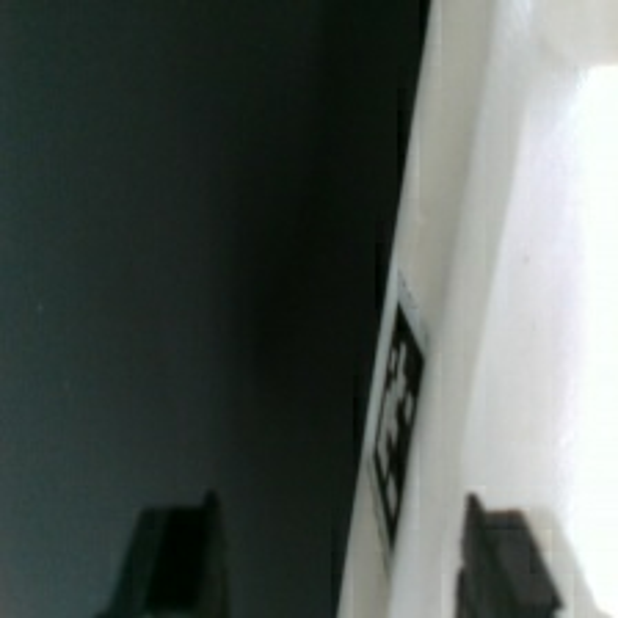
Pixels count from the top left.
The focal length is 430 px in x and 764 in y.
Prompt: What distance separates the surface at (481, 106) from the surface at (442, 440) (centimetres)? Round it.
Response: About 4 centimeters.

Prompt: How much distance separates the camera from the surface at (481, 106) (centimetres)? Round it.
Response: About 9 centimeters.

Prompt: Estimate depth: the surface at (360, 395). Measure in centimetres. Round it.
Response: About 10 centimeters.

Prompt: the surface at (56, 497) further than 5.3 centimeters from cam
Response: Yes.

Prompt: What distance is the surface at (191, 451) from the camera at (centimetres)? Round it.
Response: About 10 centimeters.

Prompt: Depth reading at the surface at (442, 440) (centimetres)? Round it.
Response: About 10 centimeters.

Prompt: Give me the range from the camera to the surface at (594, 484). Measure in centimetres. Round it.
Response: About 10 centimeters.

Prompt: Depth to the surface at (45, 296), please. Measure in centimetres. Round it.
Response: About 9 centimeters.

